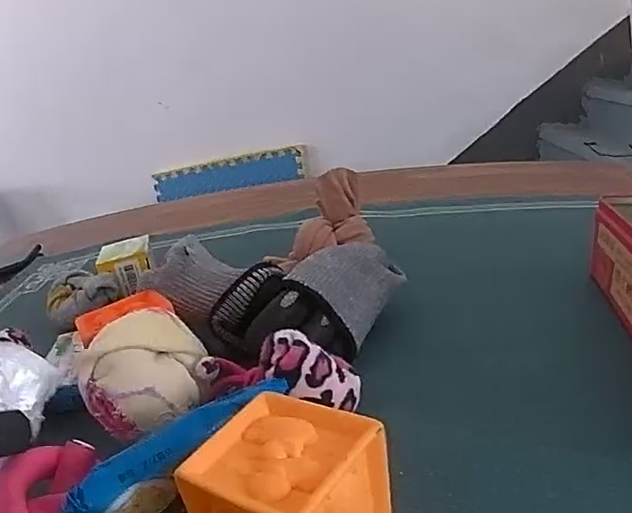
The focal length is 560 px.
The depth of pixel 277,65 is 2.0 m.
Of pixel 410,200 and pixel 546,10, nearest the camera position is pixel 410,200.
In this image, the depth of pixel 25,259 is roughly 0.6 m.
